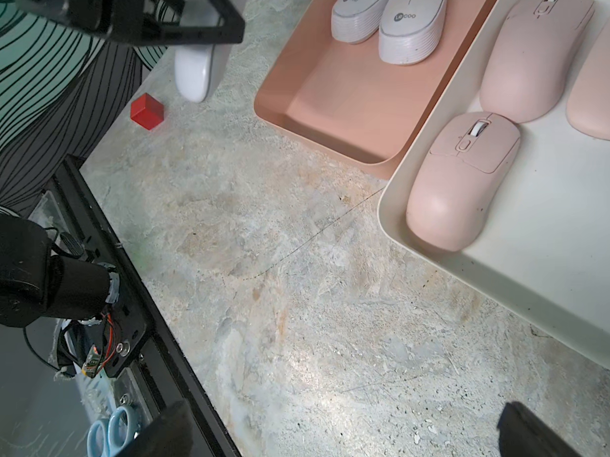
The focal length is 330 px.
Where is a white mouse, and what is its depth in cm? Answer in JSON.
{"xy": [413, 16], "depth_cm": 30.9}
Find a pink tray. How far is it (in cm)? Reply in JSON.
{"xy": [340, 100], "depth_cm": 35.8}
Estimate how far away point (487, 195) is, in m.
0.24
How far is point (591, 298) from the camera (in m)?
0.22
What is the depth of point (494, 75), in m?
0.27
